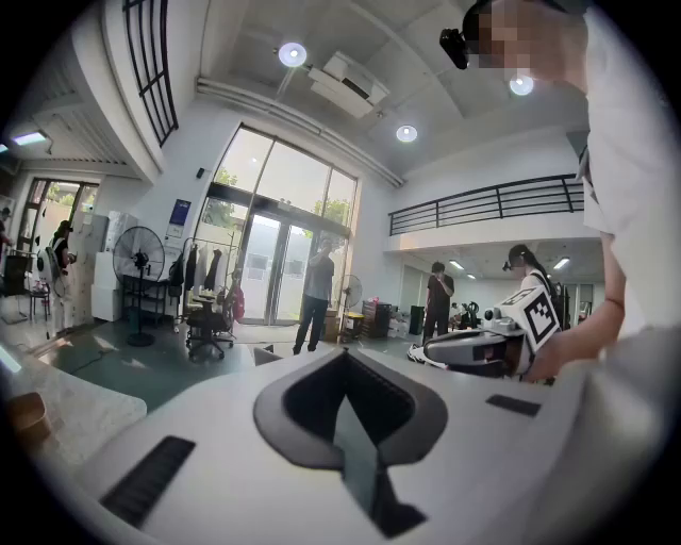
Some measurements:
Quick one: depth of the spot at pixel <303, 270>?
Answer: 3661 mm
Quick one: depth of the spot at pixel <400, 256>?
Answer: 4687 mm
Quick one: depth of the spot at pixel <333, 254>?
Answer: 4018 mm
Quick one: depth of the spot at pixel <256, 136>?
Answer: 2806 mm
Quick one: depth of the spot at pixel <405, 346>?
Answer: 3202 mm
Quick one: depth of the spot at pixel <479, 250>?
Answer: 3034 mm
